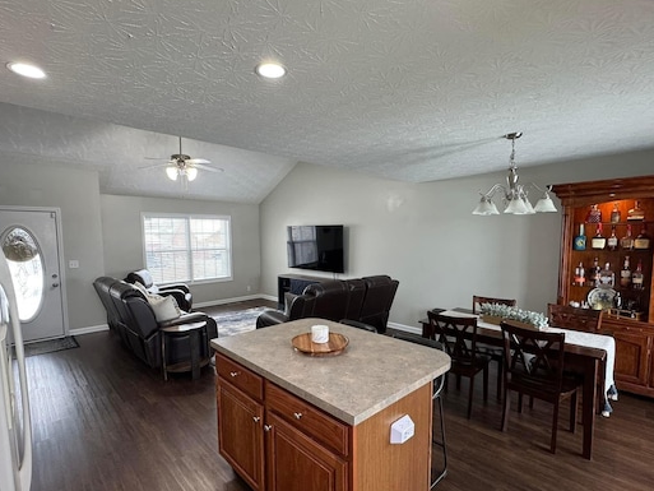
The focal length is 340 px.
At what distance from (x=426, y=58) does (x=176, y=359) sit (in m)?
3.77

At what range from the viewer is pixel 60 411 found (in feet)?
9.58

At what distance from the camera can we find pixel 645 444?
253 centimetres

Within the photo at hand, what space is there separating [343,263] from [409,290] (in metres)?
1.45

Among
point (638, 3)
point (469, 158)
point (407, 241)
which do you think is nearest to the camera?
point (638, 3)

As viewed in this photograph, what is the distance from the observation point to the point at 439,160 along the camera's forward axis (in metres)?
3.84

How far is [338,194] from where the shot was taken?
660 cm

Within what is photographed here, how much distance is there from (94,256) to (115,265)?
34.9 inches

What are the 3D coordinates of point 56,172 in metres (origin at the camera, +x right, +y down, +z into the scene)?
(-4.20, -1.11, 5.15)

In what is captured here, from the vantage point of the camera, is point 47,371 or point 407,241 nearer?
point 47,371

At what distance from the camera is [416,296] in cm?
546

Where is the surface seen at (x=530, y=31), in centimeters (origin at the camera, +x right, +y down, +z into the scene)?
(86, -90, 151)

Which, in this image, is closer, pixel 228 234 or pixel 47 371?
pixel 47 371

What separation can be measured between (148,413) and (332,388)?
2.39 meters

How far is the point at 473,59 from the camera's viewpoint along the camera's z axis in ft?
5.69

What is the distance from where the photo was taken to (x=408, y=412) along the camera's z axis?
4.97ft

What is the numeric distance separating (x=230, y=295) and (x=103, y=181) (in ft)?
11.5

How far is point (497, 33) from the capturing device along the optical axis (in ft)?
5.01

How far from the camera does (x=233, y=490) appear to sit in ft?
6.57

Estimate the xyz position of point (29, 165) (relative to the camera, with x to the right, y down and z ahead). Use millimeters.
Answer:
(-4408, -1175, 4922)

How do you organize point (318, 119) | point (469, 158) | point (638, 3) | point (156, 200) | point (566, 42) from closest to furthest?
point (638, 3) → point (566, 42) → point (318, 119) → point (469, 158) → point (156, 200)

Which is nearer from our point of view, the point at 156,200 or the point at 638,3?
the point at 638,3

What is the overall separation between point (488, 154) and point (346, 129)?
5.72 feet
